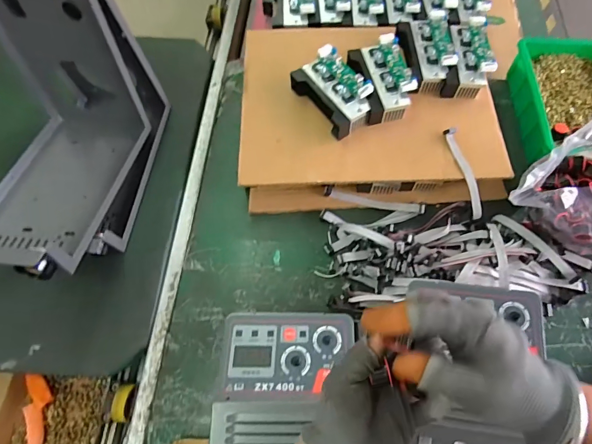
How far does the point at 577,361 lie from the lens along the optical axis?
471 mm

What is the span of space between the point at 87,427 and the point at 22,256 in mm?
249

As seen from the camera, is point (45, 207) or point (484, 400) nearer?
point (484, 400)

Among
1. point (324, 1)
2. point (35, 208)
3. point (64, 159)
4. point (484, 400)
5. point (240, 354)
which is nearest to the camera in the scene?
point (484, 400)

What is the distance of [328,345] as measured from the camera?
0.426 m

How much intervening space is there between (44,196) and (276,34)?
435 millimetres

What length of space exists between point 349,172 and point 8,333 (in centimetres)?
51.0

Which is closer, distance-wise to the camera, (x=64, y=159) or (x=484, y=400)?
(x=484, y=400)

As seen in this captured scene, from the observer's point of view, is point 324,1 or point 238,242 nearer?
point 238,242

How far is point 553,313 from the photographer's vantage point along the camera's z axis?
1.601ft

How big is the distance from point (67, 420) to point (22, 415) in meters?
0.059

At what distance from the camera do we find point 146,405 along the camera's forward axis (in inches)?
19.18

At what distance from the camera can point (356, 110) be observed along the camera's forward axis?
21.03 inches

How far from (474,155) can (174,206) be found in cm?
47.7

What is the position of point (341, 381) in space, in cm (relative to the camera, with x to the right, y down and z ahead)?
(3.6, 12.5, 28.9)

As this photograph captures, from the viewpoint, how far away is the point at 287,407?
39.6 centimetres

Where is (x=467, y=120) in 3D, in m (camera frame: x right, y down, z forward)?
(0.272, -0.161, 0.569)

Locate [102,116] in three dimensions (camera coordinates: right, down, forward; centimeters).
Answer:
(-32.1, -17.6, 65.9)

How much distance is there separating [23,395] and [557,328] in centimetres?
74.9

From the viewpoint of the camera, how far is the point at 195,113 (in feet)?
2.220

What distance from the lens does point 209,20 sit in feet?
2.613

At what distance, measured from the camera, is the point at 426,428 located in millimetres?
399

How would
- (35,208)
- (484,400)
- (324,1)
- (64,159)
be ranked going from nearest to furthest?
(484,400), (35,208), (64,159), (324,1)
